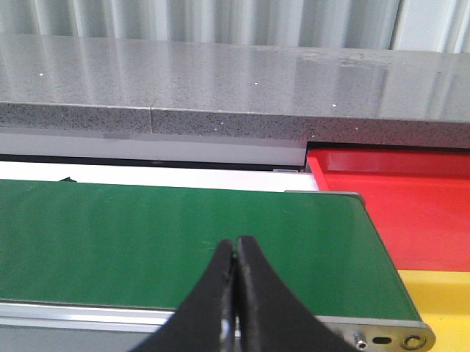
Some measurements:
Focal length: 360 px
Operator: How far does the TCP still need to travel forward to reach the level of the green conveyor belt?
Robot: approx. 0.146 metres
Operator: The yellow tray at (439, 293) — how far ahead of the fingertips along the approach axis?
Robot: approx. 0.159 metres
Operator: need to line up on the yellow tray, how much each way
Robot: 0.174 metres to the right and 0.141 metres down
